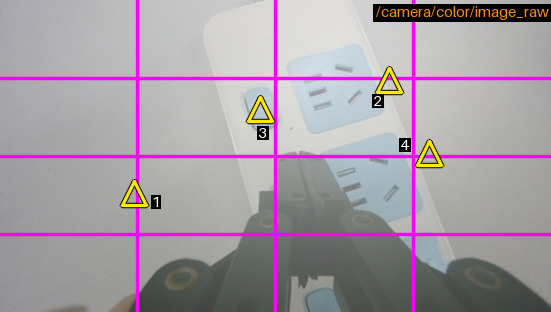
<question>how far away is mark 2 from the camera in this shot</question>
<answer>15.4 centimetres</answer>
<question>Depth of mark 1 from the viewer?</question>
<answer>14.2 centimetres</answer>
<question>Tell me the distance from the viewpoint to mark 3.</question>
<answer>12.0 centimetres</answer>
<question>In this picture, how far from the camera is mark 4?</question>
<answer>14.7 centimetres</answer>
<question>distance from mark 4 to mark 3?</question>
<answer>9.3 centimetres</answer>
